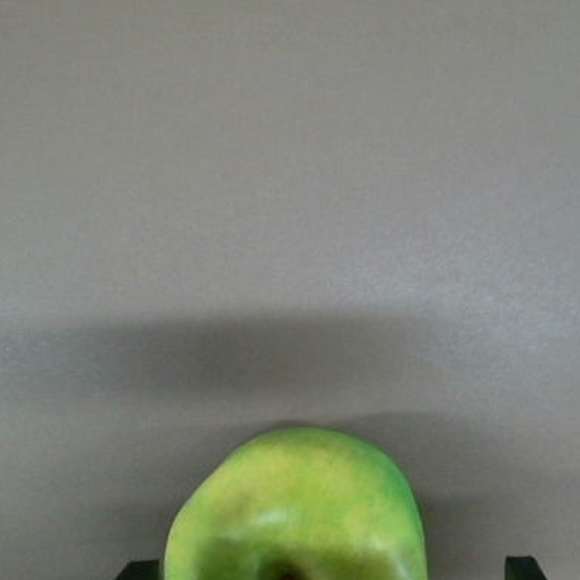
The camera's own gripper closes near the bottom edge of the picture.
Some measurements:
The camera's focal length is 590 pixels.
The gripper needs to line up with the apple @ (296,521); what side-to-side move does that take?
1.0 centimetres left.
